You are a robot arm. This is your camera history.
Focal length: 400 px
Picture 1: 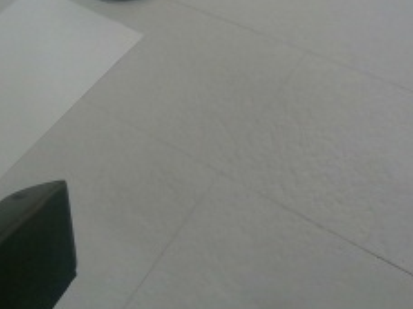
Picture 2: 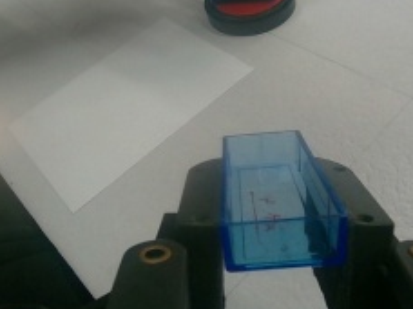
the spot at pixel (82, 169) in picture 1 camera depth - 209 millimeters
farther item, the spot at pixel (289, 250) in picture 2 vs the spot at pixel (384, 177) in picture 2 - the spot at pixel (384, 177) in picture 2
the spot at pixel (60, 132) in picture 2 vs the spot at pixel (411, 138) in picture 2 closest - the spot at pixel (411, 138) in picture 2
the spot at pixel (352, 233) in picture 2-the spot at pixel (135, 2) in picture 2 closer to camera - the spot at pixel (352, 233) in picture 2
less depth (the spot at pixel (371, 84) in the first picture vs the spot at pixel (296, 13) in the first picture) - the spot at pixel (371, 84) in the first picture
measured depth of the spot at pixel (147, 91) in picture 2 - 278 millimeters
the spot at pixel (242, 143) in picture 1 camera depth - 202 millimeters
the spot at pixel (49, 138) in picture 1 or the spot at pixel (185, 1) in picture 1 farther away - the spot at pixel (185, 1) in picture 1
